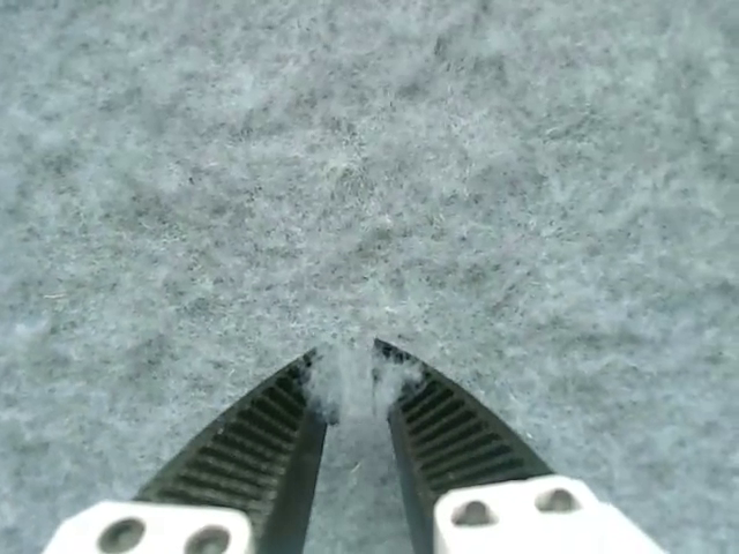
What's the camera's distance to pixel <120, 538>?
2.8 in.
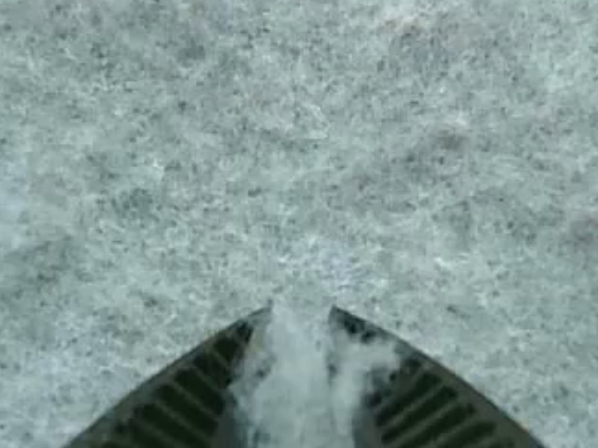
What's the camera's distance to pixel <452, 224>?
5.4 in.
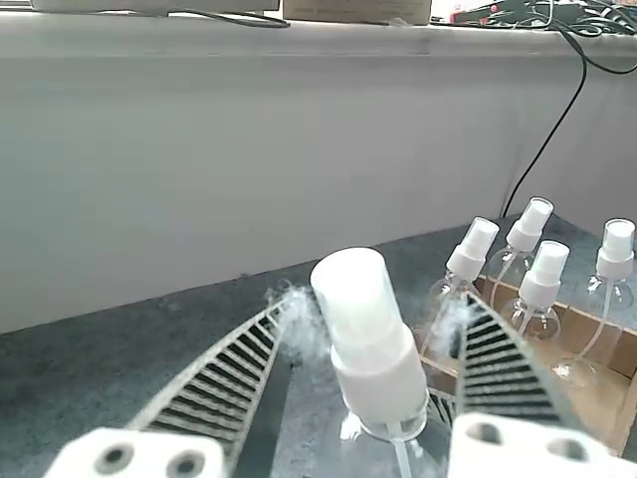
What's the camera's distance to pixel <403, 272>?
21.5 in.
